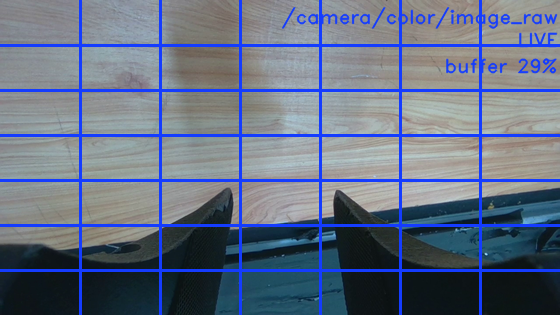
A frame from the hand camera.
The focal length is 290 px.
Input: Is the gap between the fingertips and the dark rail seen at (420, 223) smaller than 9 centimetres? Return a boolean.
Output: False
